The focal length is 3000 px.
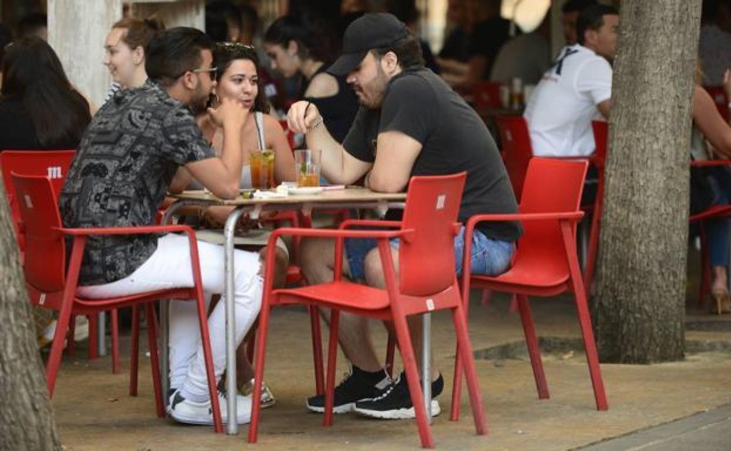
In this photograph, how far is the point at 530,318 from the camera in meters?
11.6

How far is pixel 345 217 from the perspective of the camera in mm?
16261

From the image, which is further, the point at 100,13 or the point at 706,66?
the point at 706,66

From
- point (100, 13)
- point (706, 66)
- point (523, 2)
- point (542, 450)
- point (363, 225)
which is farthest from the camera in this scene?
point (523, 2)

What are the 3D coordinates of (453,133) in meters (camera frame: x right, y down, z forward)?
(0.32, -0.33, 10.87)

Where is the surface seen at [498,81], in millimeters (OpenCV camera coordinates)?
(1076, -1162, 24211)

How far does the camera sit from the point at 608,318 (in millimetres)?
13338

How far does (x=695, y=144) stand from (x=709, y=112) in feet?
2.24

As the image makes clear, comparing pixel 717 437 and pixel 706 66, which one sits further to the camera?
pixel 706 66

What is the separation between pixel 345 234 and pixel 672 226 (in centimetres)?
382

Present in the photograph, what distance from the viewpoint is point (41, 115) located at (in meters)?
13.3

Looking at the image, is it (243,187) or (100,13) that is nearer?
(243,187)

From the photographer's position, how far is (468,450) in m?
9.85

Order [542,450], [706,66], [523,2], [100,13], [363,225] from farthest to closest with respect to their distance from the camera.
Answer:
[523,2] → [706,66] → [100,13] → [363,225] → [542,450]

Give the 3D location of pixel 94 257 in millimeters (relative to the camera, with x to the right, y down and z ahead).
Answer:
(-932, 110, 10284)

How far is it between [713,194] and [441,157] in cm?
502

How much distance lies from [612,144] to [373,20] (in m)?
2.50

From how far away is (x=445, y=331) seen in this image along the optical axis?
14.8 metres

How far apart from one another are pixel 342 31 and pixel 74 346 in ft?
29.8

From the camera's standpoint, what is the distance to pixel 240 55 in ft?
38.4

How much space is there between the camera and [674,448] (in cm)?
979

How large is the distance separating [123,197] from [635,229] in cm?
341

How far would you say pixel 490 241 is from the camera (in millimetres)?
11060
